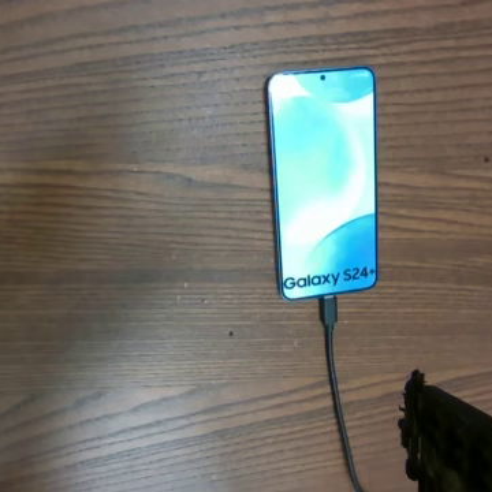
[request] Can you confirm the phone seen at (321,100) lies to the right of the end effector?
[reply] Yes
[request] vertical offset of the phone seen at (321,100) from the tool axis in the gripper frame? (in cm) Round it.
[reply] 3 up
[request] Depth reading at the phone seen at (321,100)? (in cm) Round it. Just the number.
[reply] 30
